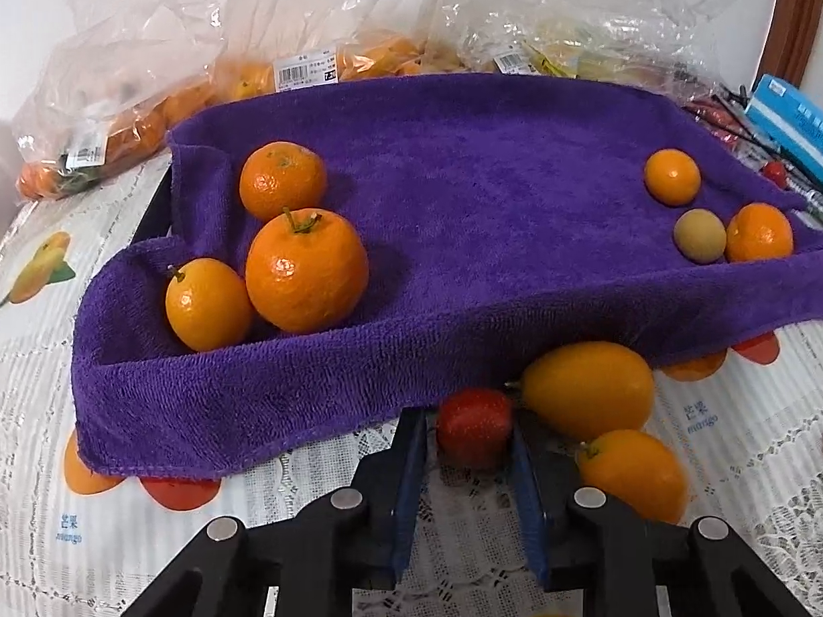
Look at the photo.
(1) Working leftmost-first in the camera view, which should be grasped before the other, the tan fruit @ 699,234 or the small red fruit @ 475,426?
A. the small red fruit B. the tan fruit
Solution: A
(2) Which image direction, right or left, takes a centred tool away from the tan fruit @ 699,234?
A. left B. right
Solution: A
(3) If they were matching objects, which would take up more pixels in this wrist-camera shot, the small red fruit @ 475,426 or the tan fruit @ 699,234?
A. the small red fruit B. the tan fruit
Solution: A
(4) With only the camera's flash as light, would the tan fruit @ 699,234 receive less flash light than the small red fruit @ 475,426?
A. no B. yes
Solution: B
